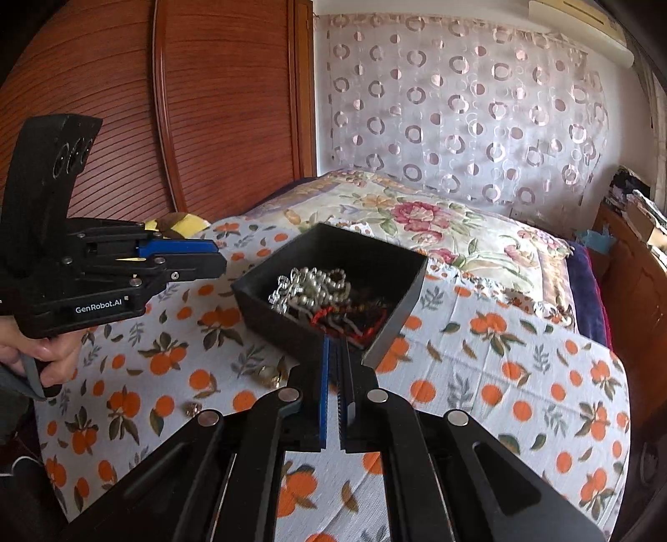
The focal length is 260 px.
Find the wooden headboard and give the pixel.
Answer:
[125,104]

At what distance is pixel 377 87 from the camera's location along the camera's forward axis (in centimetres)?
156.1

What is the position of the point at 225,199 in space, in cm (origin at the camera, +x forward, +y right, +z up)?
(97.1, -44.5, 34.2)

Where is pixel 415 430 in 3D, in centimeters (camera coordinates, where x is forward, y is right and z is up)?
(6.2, 2.4, -4.2)

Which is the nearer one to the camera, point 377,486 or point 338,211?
point 377,486

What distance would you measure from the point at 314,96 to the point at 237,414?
7.861ft

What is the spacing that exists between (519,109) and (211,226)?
1.972m

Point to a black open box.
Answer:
(375,254)

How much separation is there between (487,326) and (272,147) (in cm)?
118.9

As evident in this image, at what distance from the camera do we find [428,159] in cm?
171.8

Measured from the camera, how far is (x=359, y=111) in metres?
1.762

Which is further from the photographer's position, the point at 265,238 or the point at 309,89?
the point at 309,89

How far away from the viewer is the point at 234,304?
0.264 metres

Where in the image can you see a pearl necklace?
(313, 285)

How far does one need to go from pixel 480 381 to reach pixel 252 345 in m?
0.205

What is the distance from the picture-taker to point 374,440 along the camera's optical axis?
0.067 metres

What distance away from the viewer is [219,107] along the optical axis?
751 millimetres

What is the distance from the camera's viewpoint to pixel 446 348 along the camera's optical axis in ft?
0.691

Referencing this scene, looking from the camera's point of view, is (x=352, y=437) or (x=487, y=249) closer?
(x=352, y=437)

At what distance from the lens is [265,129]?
1.000 metres
